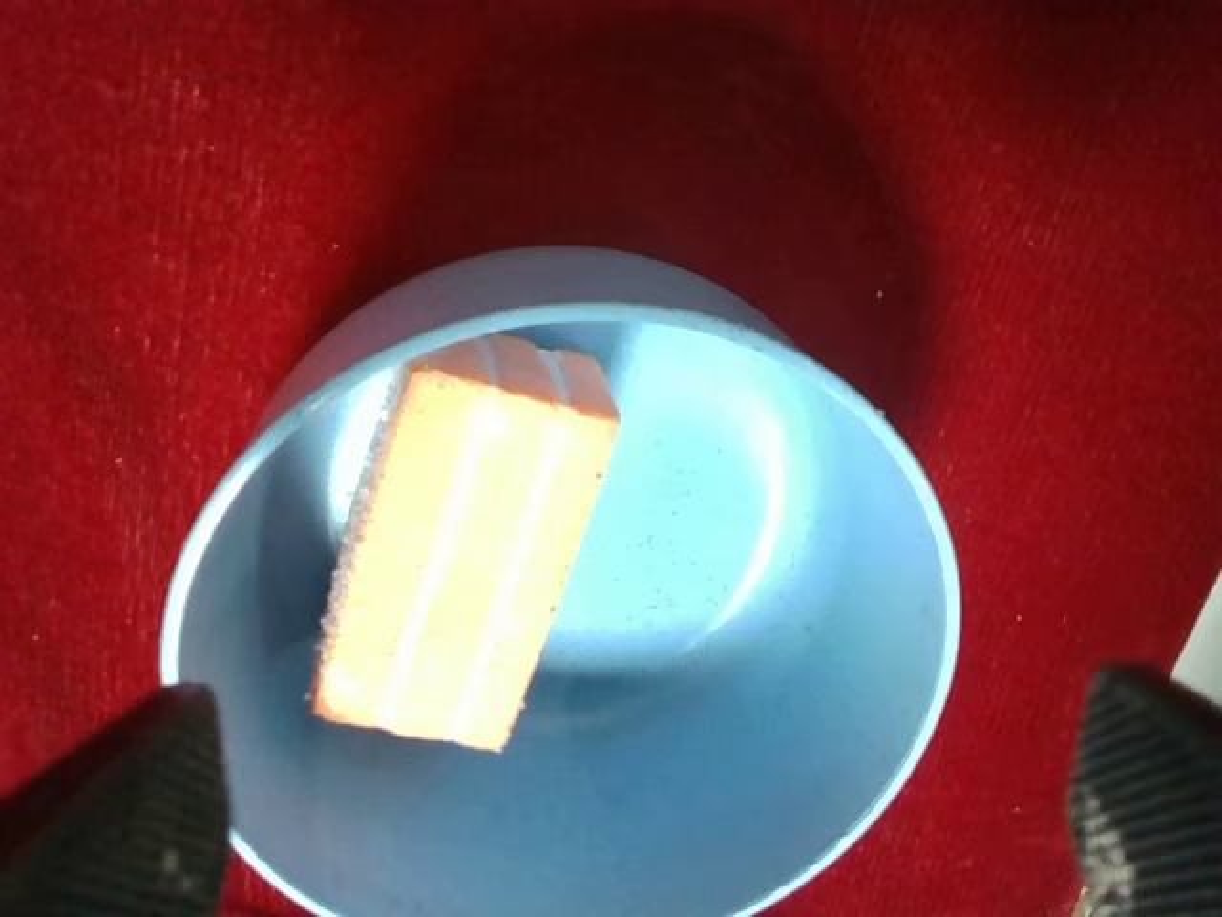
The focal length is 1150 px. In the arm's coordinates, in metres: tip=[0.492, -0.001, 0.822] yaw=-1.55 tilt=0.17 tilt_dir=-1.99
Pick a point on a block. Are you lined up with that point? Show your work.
Block: pixel (468, 545)
Where the gripper would land: (577, 472)
Gap right in the image: about -0.018 m
Gap up in the image: about -0.012 m
Image right, in the arm's axes = (cos(yaw), sin(yaw)) = (cos(-1.55), sin(-1.55)) = (0.021, -1.000)
Image up, in the arm's axes = (-sin(yaw), cos(yaw)) = (1.000, 0.021)
Move = gap right * image right + gap up * image up = -0.018 * (0.021, -1.000) + (-0.012) * (1.000, 0.021) = (-0.012, 0.018) m
Goal = tip + move = (0.492, -0.001) + (-0.012, 0.018) = (0.480, 0.017) m
Length of the move = sqrt((-0.012)^2 + 0.018^2) = 0.022 m
Lined up (within 0.02 m)? 0.022 >= 0.02, so no
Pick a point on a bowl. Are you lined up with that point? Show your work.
Bowl: pixel (898, 575)
Where the gripper would land: (577, 472)
Gap right in the image: about 0.050 m
Gap up in the image: about -0.018 m
Image right, in the arm's axes = (cos(yaw), sin(yaw)) = (cos(-1.55), sin(-1.55)) = (0.021, -1.000)
Image up, in the arm's axes = (-sin(yaw), cos(yaw)) = (1.000, 0.021)
Move = gap right * image right + gap up * image up = 0.050 * (0.021, -1.000) + (-0.018) * (1.000, 0.021) = (-0.017, -0.050) m
Goal = tip + move = (0.492, -0.001) + (-0.017, -0.050) = (0.475, -0.051) m
Length of the move = sqrt((-0.017)^2 + (-0.050)^2) = 0.053 m
Lined up (within 0.02 m)? 0.053 >= 0.02, so no
